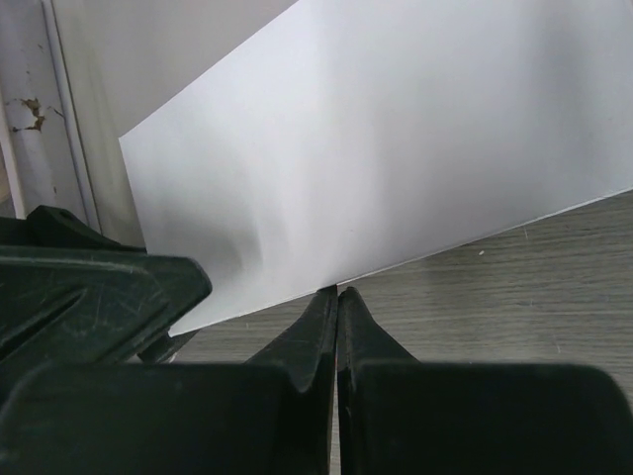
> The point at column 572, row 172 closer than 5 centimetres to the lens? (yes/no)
no
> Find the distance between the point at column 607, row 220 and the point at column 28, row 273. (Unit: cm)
21.6 centimetres
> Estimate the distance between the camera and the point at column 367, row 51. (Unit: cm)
12.2 centimetres
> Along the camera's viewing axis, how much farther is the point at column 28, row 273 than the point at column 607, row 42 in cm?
2.9 centimetres
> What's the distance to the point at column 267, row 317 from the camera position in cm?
28.7 centimetres
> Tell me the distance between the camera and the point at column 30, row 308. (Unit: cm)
12.3 centimetres
